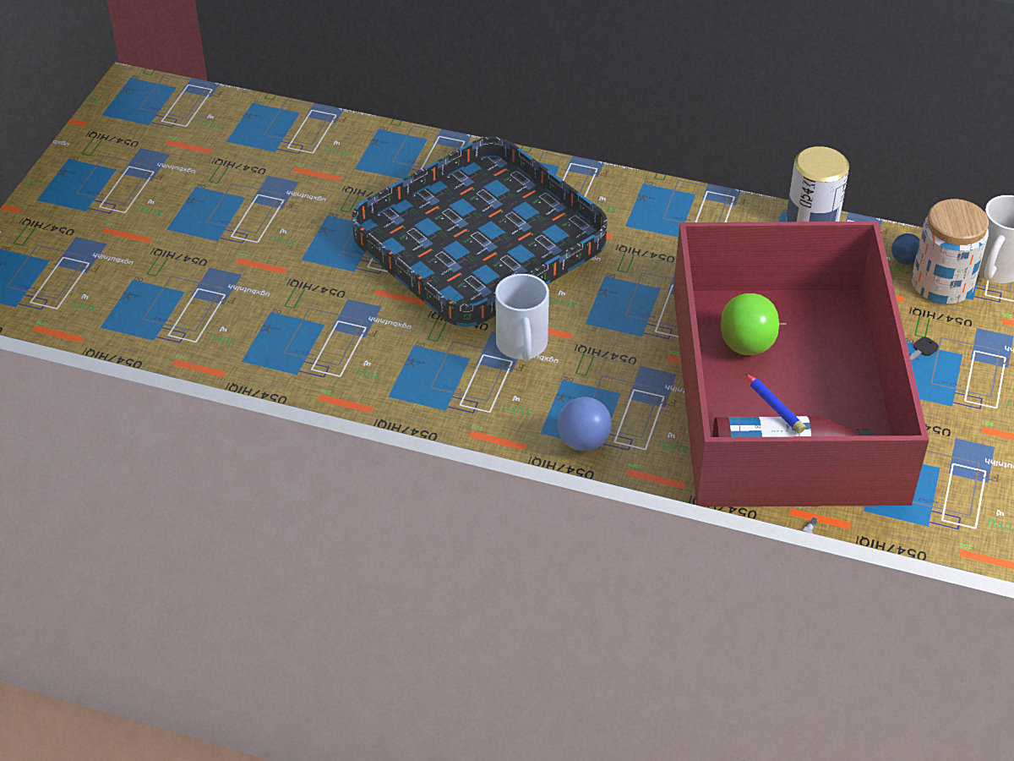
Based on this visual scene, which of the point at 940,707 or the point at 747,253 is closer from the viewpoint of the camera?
the point at 940,707

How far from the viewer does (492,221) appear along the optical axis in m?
2.46

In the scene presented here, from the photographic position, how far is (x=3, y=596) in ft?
8.23

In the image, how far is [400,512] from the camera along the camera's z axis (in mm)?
2065

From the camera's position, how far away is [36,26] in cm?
246.7

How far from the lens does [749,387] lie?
2242 mm

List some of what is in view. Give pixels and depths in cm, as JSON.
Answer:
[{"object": "ball", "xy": [584, 424], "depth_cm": 212.5}, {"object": "key", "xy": [924, 347], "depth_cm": 229.0}]

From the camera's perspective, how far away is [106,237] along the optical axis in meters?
2.44

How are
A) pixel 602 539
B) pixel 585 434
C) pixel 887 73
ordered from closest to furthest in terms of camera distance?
pixel 602 539 → pixel 585 434 → pixel 887 73

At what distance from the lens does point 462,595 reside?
214.7 centimetres

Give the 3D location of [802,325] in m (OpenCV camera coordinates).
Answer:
(0.392, -0.073, 2.319)

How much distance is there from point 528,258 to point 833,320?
42.3cm

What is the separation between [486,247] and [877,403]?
58.0 cm

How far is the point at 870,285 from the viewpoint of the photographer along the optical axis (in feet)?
7.55

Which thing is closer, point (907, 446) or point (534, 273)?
point (907, 446)

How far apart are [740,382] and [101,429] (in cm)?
80.6

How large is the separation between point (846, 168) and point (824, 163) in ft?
0.10

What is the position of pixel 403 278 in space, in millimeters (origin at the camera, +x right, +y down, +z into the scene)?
(-140, -138, 2366)
